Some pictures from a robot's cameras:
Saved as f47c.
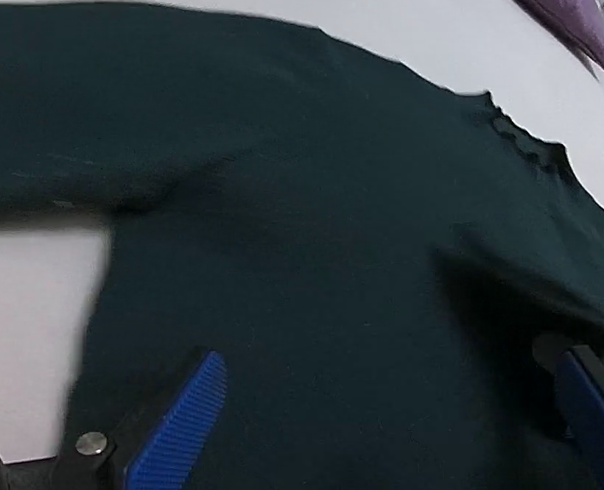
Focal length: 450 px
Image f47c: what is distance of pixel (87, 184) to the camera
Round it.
6 inches.
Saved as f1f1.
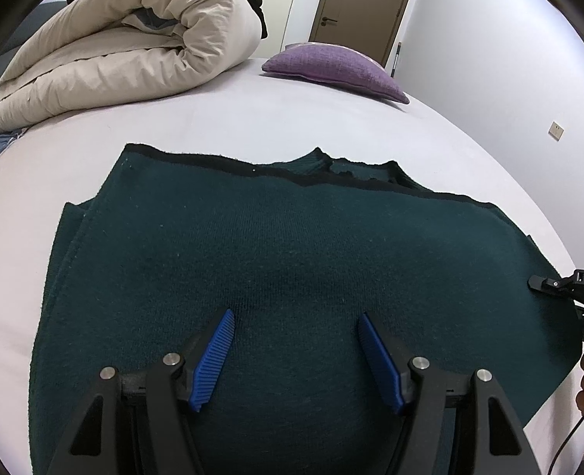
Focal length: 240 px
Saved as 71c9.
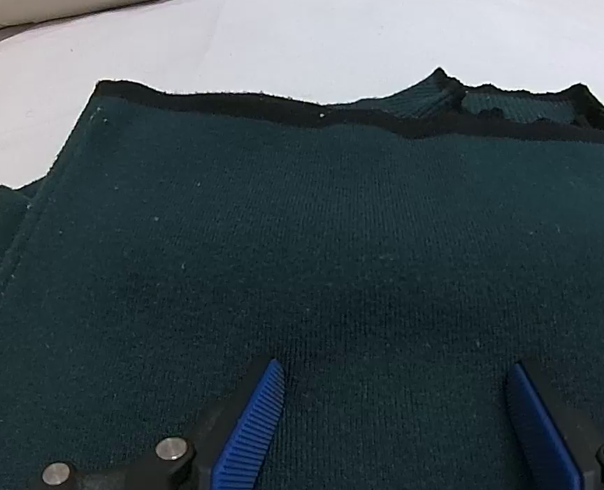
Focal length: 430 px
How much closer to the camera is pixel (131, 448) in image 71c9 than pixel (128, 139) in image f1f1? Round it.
5 inches.
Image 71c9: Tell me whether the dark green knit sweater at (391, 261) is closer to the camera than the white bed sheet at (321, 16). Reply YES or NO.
YES.
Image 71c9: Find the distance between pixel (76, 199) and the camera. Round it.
6 inches.
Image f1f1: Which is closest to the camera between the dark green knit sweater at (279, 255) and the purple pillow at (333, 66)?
The dark green knit sweater.
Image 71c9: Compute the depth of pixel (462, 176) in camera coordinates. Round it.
6 inches.
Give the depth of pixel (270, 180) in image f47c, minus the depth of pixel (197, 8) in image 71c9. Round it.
-6 inches.
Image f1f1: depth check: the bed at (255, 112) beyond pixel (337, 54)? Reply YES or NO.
NO.
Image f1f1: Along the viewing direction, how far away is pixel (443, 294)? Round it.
5 inches.
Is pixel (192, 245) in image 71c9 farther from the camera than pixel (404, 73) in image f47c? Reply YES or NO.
NO.
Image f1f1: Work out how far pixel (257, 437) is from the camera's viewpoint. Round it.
3 inches.
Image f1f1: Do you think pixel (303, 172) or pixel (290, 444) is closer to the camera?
Pixel (290, 444).
